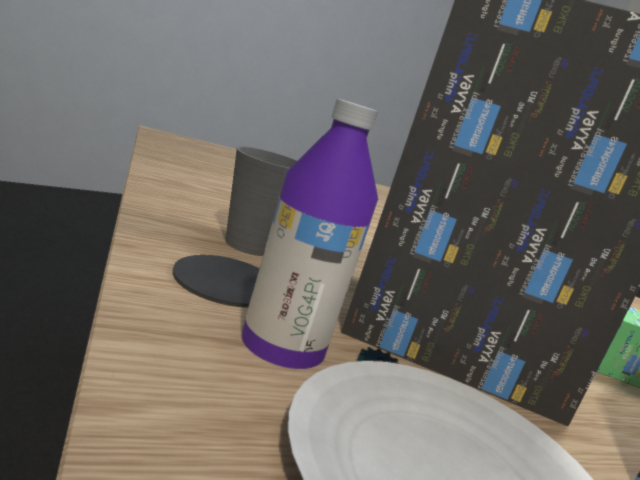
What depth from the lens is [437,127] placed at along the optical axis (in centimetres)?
39.3

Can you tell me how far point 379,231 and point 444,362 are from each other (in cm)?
12.3

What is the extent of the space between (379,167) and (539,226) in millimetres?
3242

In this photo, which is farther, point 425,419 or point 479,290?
point 479,290

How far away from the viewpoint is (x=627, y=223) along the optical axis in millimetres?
370

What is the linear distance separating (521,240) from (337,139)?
0.166m

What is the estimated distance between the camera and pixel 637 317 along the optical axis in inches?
21.74

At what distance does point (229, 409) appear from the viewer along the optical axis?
308 mm

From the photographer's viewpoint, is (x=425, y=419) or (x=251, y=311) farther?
(x=251, y=311)

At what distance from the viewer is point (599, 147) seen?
1.198ft

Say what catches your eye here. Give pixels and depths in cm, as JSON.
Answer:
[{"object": "cup", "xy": [254, 197], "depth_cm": 54.3}, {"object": "bottle", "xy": [314, 244], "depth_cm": 34.3}]

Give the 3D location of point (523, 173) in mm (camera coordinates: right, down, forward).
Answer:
(152, -50, 383)

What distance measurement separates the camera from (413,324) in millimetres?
430

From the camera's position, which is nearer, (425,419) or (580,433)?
(425,419)

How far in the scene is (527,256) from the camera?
39.4 cm

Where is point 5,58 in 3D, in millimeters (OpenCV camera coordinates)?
(-1309, -755, 2131)

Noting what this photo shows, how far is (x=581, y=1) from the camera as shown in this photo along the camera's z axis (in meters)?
0.351

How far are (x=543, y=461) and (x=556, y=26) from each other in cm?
29.5
